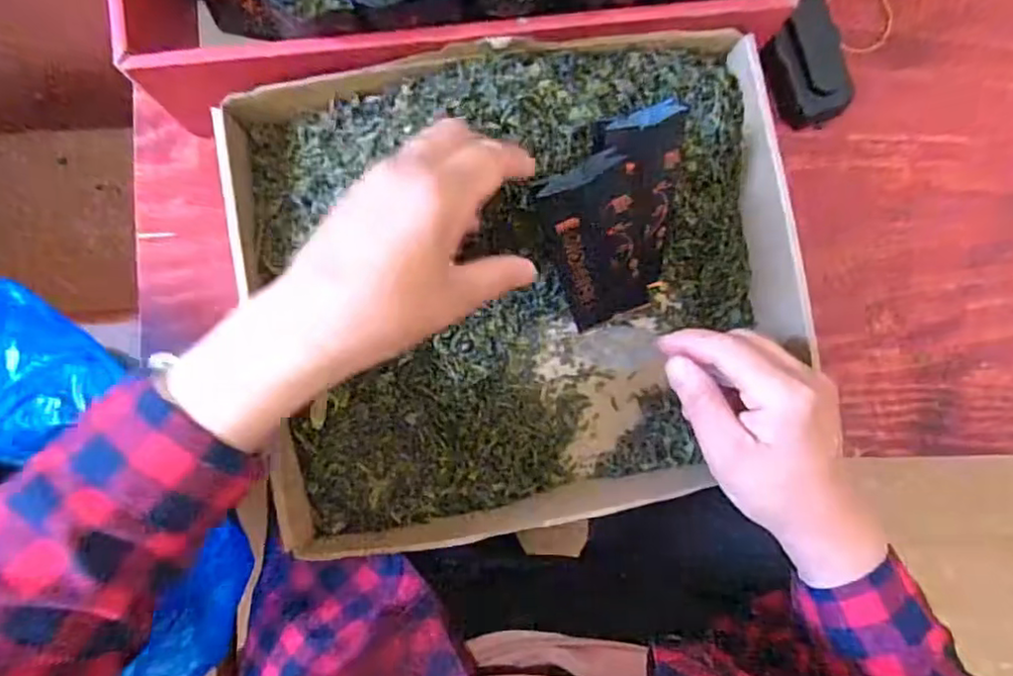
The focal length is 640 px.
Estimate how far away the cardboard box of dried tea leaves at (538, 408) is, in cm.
40.9
